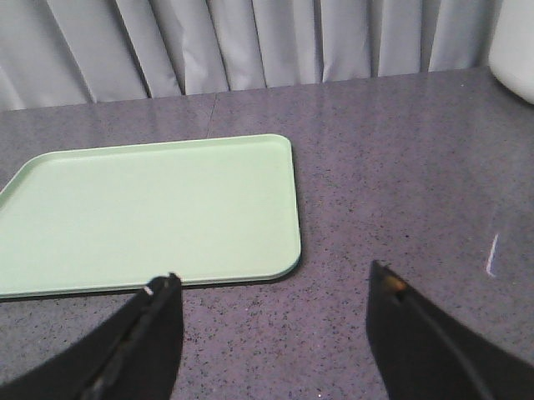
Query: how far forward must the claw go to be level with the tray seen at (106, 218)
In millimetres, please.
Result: 336 millimetres
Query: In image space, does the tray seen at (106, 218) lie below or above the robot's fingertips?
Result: Above
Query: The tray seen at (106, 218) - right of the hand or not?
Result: Nope
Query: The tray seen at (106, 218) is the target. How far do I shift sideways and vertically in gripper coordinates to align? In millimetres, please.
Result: Left: 188 millimetres, then down: 127 millimetres
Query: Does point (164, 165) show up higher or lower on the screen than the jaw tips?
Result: Higher
